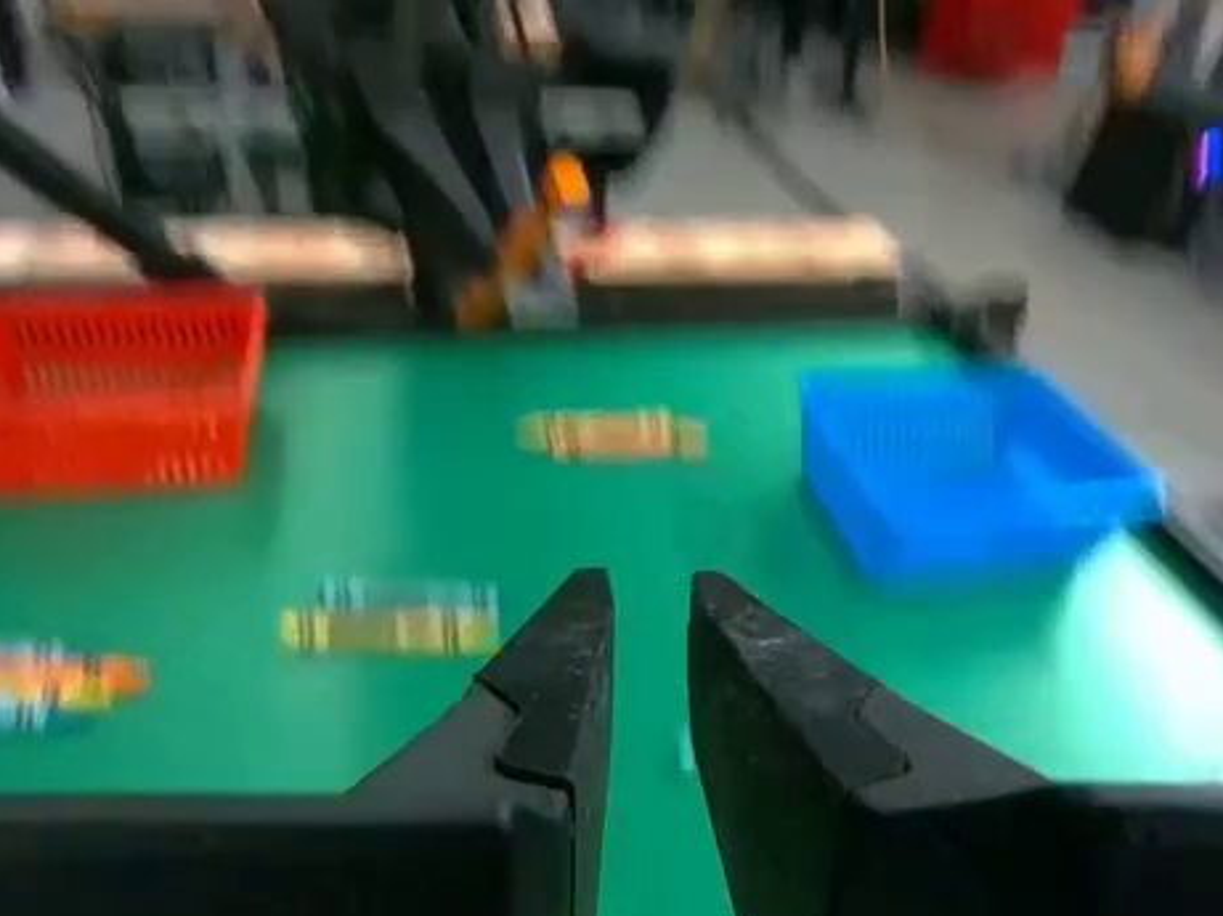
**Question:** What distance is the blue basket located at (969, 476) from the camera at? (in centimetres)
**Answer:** 50.4 centimetres

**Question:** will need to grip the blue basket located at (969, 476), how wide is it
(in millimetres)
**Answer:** 163 millimetres

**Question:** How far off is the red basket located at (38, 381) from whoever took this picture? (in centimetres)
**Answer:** 48.2 centimetres

